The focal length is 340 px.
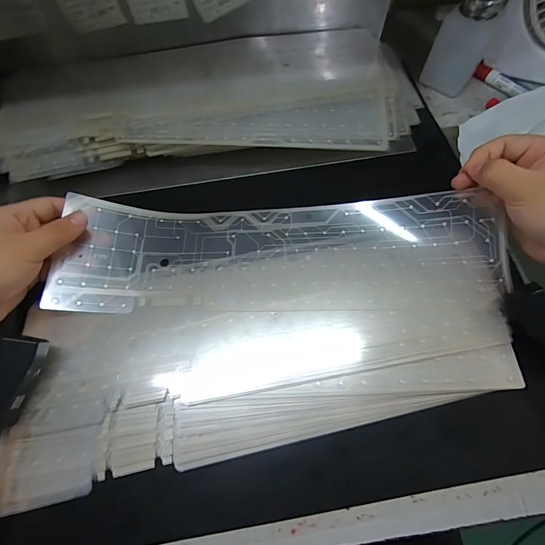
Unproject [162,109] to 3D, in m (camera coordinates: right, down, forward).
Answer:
(-0.120, -0.179, 0.370)

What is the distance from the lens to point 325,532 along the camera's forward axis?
0.242 meters

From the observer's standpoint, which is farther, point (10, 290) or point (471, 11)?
point (471, 11)

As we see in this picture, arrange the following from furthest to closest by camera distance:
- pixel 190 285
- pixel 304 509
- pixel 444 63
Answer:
pixel 444 63 > pixel 190 285 > pixel 304 509

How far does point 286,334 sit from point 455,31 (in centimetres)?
38.8

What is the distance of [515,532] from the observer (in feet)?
1.689

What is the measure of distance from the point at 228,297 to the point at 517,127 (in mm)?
364

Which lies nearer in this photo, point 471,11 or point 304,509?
point 304,509

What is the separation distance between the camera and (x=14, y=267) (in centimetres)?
26.3

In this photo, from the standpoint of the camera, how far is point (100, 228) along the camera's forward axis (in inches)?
13.04

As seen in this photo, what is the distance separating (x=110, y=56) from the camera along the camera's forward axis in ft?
1.359

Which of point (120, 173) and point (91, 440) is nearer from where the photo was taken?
point (91, 440)

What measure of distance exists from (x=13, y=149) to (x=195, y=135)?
0.612ft

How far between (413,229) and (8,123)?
435 mm

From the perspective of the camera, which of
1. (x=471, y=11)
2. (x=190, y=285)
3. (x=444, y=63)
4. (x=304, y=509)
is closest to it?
(x=304, y=509)

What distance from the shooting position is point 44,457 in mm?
263

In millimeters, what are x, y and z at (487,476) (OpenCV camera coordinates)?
(164, 155, 256)

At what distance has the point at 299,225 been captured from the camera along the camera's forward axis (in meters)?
0.342

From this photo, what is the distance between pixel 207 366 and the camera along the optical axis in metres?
0.281

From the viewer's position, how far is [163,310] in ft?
1.005

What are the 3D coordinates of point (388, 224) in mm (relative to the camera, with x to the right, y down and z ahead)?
(115, -47, 332)

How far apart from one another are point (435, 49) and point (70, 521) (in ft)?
1.928

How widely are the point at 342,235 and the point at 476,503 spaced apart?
0.784ft
